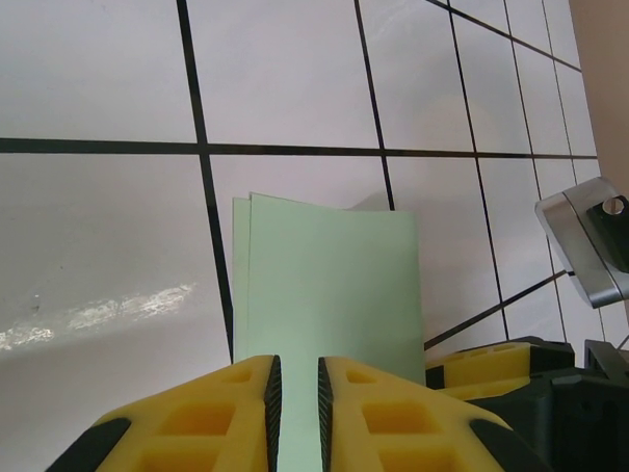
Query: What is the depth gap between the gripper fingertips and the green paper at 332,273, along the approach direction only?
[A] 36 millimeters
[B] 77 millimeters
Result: [B]
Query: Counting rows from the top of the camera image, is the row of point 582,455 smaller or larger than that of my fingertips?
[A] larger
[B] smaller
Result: [A]
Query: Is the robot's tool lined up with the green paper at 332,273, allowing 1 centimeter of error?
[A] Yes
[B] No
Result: [B]
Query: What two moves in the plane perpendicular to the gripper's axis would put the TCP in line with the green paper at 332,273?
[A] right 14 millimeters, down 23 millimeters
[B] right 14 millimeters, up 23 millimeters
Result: [A]
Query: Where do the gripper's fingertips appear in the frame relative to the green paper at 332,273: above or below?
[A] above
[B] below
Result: [B]
